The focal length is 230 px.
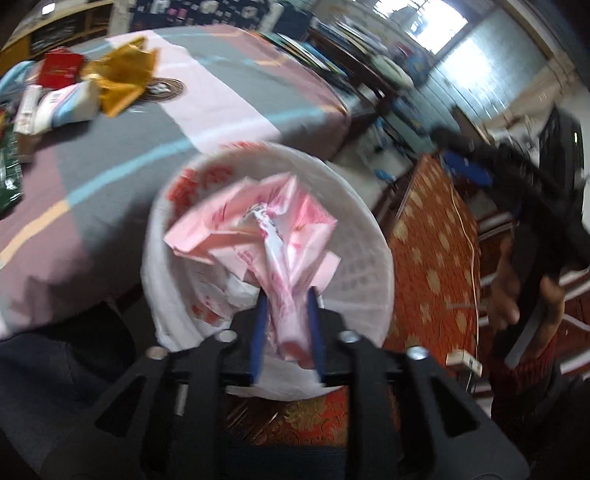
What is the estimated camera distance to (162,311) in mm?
140

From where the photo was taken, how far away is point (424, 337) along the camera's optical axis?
406 millimetres

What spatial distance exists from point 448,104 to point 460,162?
7.110 ft

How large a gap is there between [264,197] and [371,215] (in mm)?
211

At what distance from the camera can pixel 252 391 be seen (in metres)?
0.141

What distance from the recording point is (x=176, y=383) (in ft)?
0.202

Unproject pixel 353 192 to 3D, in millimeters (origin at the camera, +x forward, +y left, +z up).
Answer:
(297, -93, 62)

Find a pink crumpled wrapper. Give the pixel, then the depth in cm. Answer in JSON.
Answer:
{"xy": [257, 229], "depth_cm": 11.3}

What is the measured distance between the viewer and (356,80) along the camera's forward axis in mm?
815

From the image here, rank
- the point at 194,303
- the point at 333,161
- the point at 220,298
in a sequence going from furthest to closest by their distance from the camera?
the point at 333,161, the point at 220,298, the point at 194,303

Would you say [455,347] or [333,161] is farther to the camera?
[333,161]

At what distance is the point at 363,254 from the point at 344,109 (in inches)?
13.90

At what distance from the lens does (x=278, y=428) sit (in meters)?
0.215

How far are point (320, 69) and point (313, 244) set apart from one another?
1.959 ft

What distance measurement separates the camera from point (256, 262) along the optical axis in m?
0.111

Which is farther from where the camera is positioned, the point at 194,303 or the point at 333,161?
the point at 333,161

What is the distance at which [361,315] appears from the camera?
25.6cm

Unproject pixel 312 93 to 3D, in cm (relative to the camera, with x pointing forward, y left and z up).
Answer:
(41.7, -5.7, 30.9)
